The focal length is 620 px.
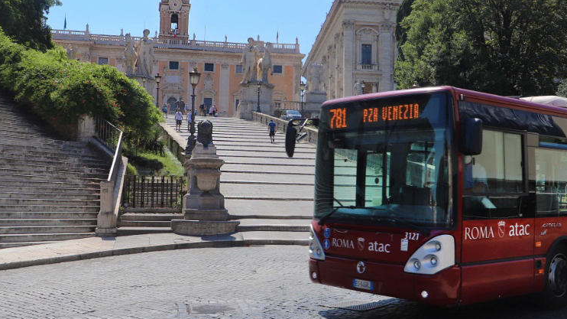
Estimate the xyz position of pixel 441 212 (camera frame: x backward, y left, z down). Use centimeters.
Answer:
(-655, -168, 56)

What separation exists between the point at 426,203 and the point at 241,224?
35.7 feet

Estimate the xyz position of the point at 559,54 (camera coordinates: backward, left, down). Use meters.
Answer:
(-29.12, -13.31, -5.04)

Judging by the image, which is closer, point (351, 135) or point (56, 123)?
point (351, 135)

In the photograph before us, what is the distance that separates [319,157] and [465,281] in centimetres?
238

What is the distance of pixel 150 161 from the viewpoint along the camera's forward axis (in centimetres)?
2349

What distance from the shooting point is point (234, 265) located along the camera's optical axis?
11.9 metres

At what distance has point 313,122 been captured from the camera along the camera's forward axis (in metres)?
8.67

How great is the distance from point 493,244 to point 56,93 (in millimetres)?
18332

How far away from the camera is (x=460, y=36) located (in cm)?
2890

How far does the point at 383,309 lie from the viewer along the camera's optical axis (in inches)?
319

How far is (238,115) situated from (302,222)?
3049 cm

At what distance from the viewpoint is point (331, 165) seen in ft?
25.4

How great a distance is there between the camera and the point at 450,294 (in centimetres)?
650

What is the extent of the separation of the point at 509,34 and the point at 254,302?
81.3 ft

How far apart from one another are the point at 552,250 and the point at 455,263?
6.89ft

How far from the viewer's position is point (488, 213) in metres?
6.95

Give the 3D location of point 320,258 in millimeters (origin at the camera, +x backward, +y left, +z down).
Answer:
(-7677, -462, 1211)

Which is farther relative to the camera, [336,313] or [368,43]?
[368,43]

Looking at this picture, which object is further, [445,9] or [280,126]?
[280,126]

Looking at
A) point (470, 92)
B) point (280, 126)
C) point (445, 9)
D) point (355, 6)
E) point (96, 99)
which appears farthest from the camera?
point (355, 6)

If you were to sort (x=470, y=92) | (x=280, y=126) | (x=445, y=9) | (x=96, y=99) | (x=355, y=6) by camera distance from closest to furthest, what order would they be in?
(x=470, y=92), (x=96, y=99), (x=445, y=9), (x=280, y=126), (x=355, y=6)

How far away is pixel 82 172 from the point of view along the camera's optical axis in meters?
18.8
